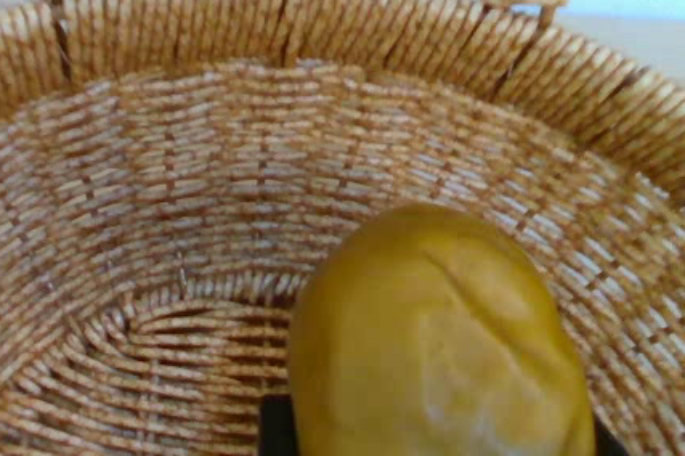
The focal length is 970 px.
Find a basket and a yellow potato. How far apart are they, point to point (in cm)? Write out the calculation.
Basket: pixel (5, 336), depth ≈ 24.3 cm
Yellow potato: pixel (448, 429), depth ≈ 14.3 cm
Gap across the image ≈ 8.9 cm
Depth gap = 24.3 - 14.3 = 10.0 cm
Straight-line distance = √(gap across the image² + depth gap²) = √(8.9² + 10.0²) = 13.4 cm
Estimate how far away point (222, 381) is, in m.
0.25
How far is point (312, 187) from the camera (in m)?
0.25
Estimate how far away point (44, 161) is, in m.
0.23
